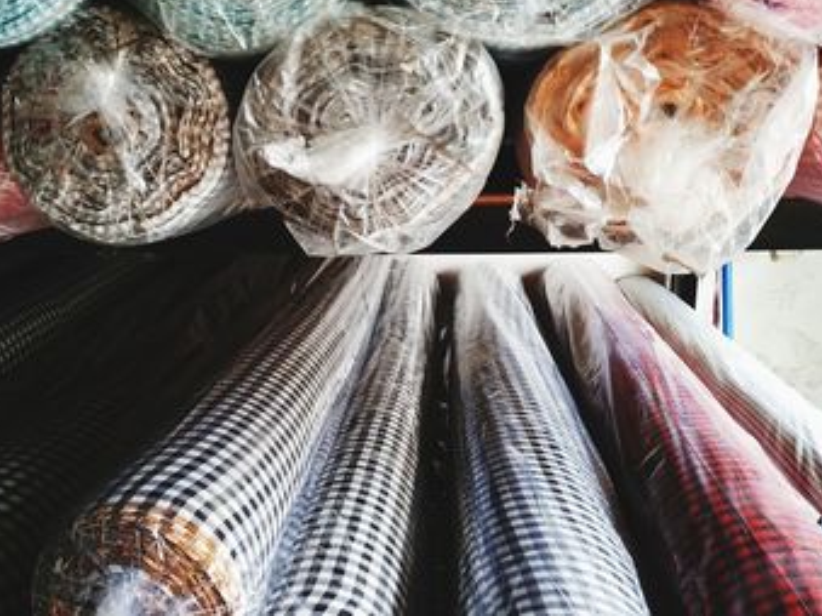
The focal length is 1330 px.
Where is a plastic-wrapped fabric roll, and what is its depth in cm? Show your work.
Position in the image: (697, 469)
Opposite edges: (544, 275), (811, 612)
Size in pixels = √((811 - 544)² + (612 - 275)²) = 430 px
Actual size ≈ 75.0 cm
Depth = focal length · actual size / size in pixels = 1330 · 75.0 / 430 = 232.0 cm
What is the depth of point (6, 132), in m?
1.969
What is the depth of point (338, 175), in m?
1.851
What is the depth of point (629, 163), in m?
1.873
